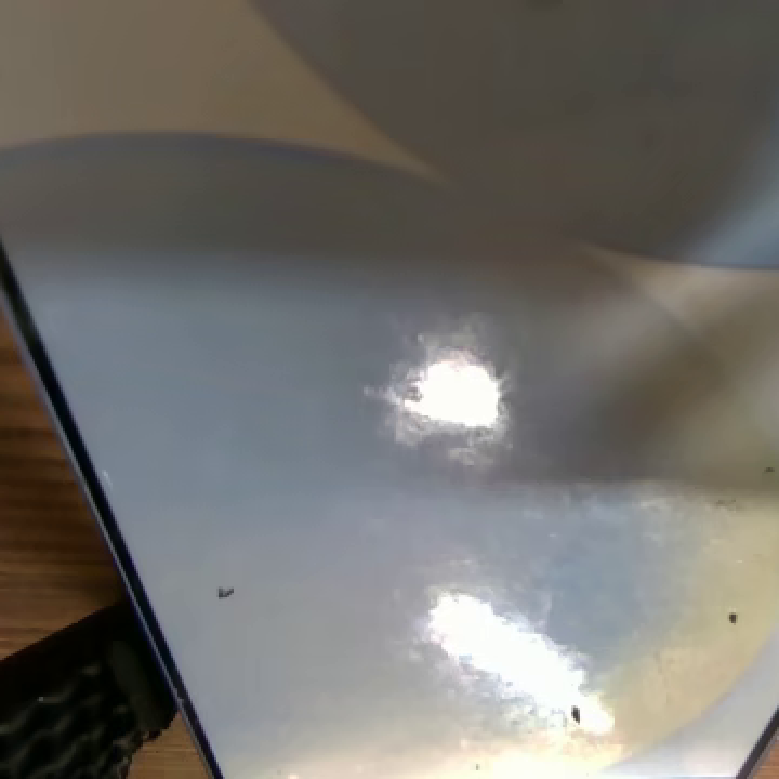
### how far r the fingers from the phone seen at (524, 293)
2.2 inches

